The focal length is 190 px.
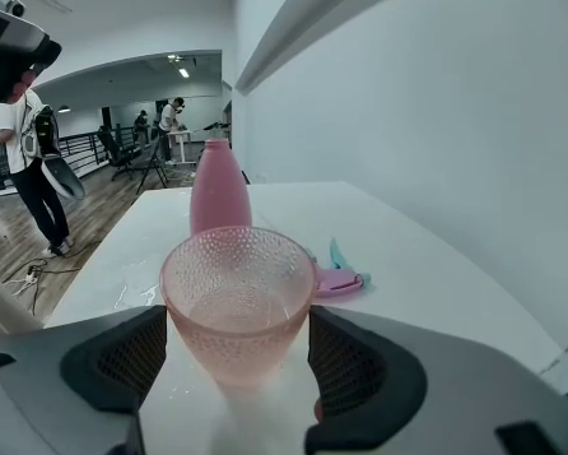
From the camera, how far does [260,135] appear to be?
78.10 inches

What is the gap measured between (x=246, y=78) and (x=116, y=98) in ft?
12.155

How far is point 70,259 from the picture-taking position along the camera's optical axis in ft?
3.240

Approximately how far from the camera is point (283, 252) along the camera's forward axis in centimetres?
12.6

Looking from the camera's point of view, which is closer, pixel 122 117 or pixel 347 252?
pixel 347 252

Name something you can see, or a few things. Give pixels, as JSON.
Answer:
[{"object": "dimpled pink glass cup", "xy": [238, 302]}]

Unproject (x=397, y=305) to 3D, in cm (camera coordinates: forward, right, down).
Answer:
(21.3, 13.4, 8.8)

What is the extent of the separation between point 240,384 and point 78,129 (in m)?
5.854

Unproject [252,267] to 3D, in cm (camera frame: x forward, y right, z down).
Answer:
(12.3, -1.9, 2.6)

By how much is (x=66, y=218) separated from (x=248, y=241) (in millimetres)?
2900

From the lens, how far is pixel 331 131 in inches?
29.74

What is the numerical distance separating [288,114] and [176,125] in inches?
131.32

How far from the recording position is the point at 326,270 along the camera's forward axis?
228 mm

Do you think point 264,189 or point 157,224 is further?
point 264,189

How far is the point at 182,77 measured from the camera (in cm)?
331.8

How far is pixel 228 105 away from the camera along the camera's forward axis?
3.883 meters

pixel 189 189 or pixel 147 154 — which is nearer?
pixel 189 189

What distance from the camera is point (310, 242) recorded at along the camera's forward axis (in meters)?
0.308
